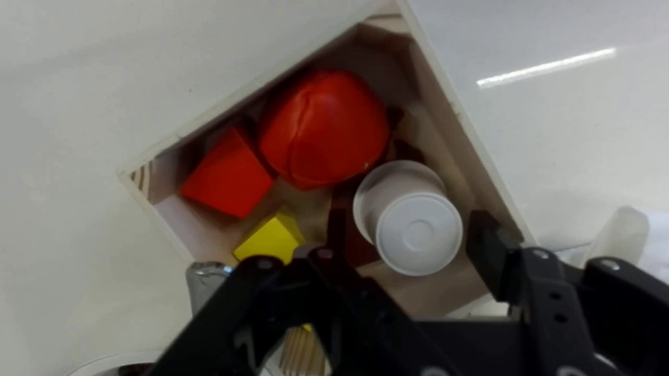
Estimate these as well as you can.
The red block @ <230, 174>: how wide? Roughly is fine.
3 cm.
What's the depth to the box @ <465, 122>? Roughly is fine.
15 cm.
Of the yellow block @ <274, 237> and the pod @ <417, 235>, which is a longer way from the camera?
The yellow block.
